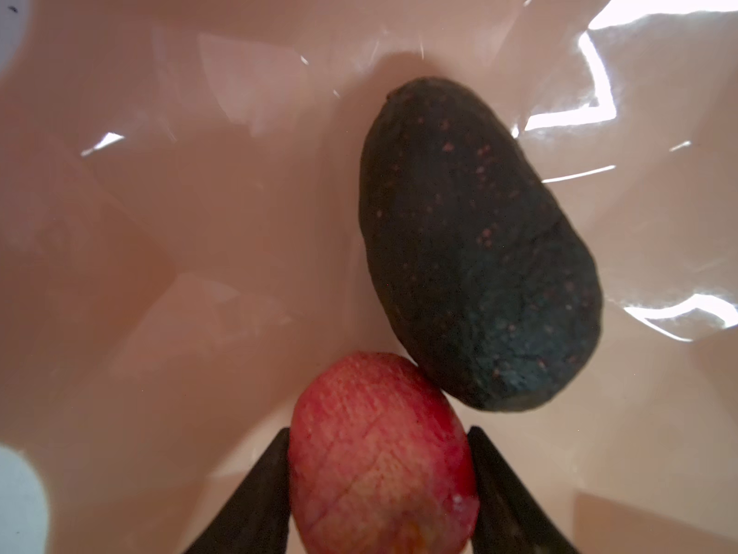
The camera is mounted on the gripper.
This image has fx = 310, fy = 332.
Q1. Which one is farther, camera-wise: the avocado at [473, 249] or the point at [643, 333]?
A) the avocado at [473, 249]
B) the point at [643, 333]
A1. B

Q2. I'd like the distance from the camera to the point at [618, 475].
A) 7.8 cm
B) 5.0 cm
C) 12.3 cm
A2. C

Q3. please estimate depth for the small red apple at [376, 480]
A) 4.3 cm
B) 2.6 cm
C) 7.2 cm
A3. C

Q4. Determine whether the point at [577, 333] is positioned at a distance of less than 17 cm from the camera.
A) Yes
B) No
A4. A

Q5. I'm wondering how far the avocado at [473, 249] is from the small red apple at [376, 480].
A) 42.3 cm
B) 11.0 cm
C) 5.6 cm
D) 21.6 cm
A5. C

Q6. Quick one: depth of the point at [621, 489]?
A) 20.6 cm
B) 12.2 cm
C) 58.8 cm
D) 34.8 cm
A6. B

